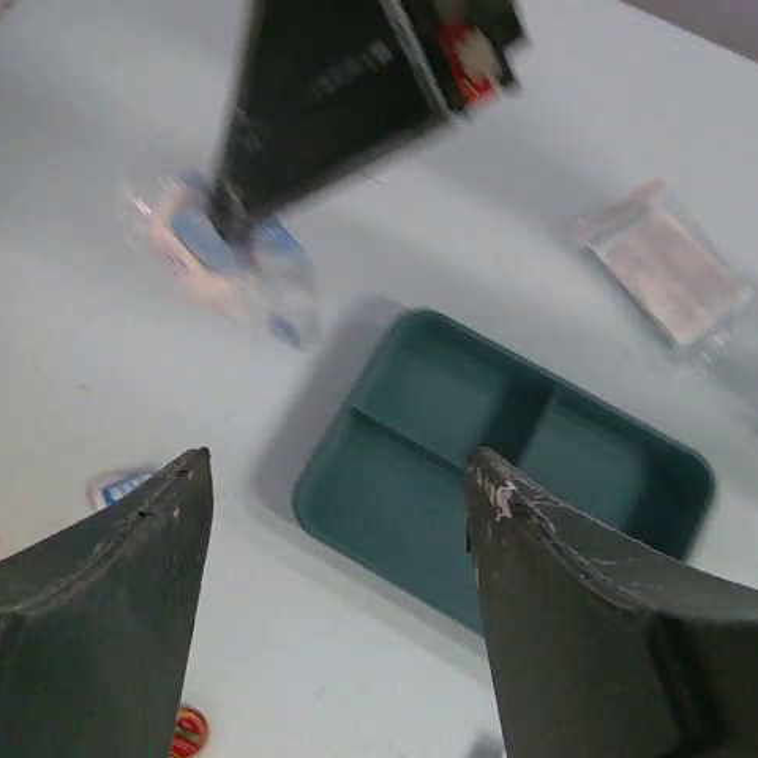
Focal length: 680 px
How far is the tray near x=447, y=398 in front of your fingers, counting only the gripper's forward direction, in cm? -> Approx. 18.9 centimeters.
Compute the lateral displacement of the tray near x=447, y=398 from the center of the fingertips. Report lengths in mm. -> Right by 69 millimeters.
